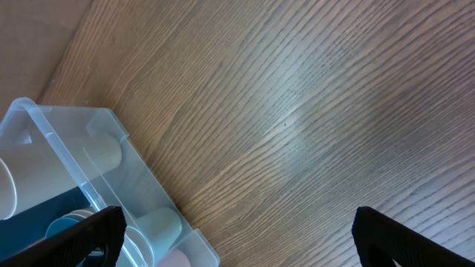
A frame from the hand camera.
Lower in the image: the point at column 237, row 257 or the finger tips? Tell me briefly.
The point at column 237, row 257 is lower in the image.

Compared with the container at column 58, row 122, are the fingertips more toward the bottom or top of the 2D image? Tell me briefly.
The fingertips are nearer the bottom of the 2D image than the container at column 58, row 122.

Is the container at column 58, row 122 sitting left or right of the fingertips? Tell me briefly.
Measured against the claw, the container lies left.

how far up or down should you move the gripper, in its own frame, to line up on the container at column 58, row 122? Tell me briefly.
It's 5.1 centimeters down.

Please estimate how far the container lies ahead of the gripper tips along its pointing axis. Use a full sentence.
In the pointing direction, the distance still to close between the jaws and the container is 22.9 centimeters.

